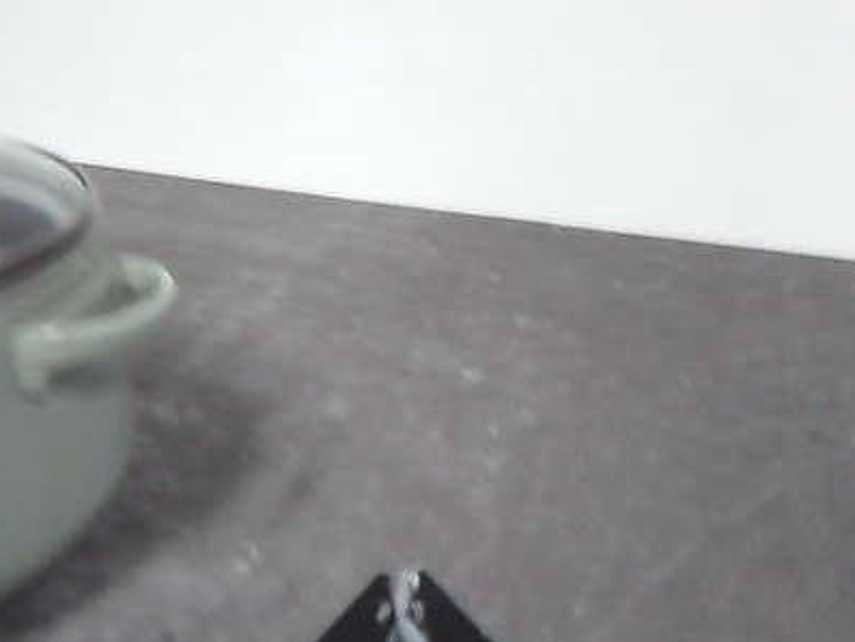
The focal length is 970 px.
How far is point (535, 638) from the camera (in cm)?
37.5
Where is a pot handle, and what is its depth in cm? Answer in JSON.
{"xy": [48, 347], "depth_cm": 32.2}
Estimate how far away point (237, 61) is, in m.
0.79
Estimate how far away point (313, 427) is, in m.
0.50
